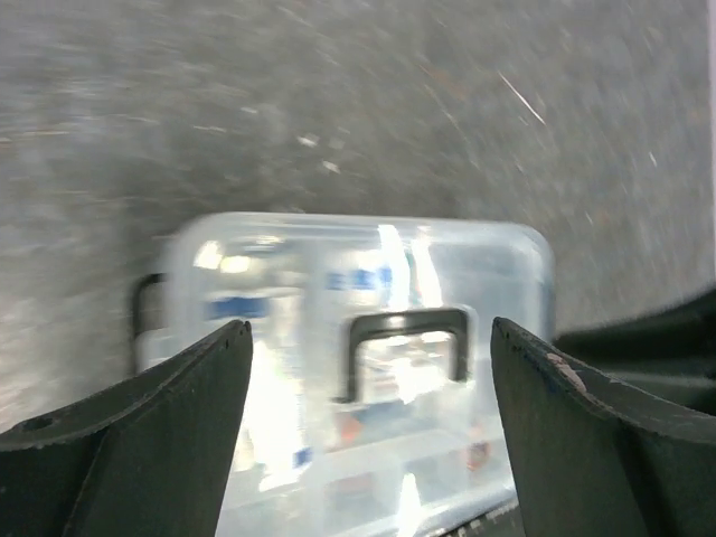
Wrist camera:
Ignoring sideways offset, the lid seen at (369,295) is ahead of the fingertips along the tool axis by 57 millimeters.
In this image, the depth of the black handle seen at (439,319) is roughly 252 millimeters.
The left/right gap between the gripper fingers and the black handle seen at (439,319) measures 35 millimeters right.
